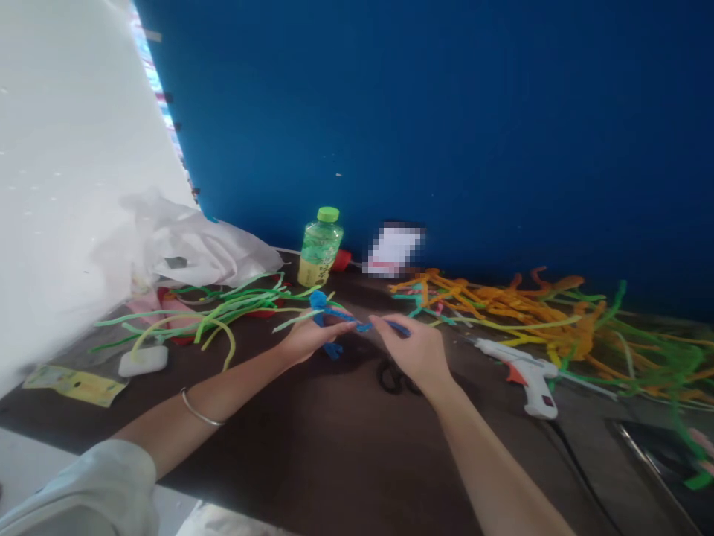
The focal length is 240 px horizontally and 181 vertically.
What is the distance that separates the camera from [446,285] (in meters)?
0.526

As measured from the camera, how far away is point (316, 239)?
36.2cm

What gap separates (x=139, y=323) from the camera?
314 millimetres

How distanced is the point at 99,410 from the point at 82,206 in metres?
0.342

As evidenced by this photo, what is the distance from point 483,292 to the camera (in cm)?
52.9

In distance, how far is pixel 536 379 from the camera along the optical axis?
16.19 inches

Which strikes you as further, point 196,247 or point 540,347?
point 540,347

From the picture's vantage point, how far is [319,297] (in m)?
0.345

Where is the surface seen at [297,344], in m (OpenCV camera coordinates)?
(-0.077, 0.133, 0.300)

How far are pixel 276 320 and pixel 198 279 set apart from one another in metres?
0.157

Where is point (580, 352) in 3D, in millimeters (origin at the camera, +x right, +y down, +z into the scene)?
(331, 173, 461)

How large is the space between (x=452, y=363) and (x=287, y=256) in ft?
1.283

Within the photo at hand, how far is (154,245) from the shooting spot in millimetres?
280

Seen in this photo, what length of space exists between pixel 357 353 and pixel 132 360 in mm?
319

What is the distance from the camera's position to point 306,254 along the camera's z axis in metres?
0.392

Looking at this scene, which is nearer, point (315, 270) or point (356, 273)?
point (315, 270)

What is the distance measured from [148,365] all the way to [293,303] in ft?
0.807

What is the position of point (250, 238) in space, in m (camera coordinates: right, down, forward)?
(-0.201, -0.075, 0.417)

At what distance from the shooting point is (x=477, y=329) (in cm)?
48.9

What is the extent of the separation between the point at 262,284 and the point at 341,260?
0.170m
